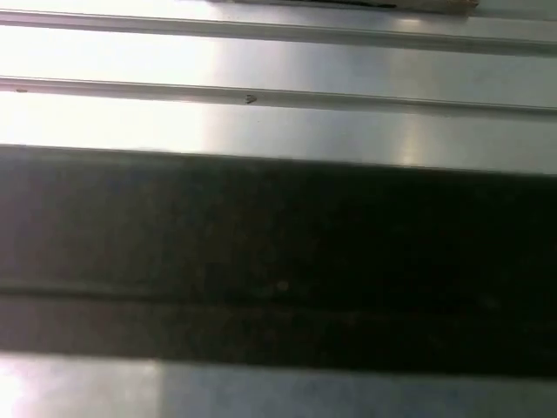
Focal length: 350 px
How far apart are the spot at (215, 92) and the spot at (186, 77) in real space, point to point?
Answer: 1.9 centimetres.
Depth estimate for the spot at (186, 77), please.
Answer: 19.7 centimetres.
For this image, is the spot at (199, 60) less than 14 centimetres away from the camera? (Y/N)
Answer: N.
